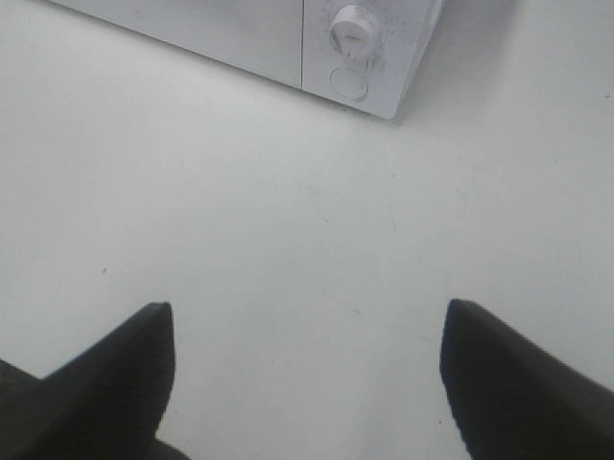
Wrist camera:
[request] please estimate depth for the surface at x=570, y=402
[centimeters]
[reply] 7.5
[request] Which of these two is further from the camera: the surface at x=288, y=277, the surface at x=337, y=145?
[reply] surface at x=337, y=145
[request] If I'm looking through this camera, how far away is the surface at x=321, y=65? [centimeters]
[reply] 42.0
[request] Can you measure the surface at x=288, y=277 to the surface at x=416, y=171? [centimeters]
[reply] 15.5
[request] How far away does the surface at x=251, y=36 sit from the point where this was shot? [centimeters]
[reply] 42.8
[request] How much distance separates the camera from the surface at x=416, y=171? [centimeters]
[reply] 44.0
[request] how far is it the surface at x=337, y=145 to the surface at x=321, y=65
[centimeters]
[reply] 7.4
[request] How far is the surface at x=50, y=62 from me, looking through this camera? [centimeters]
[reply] 49.3
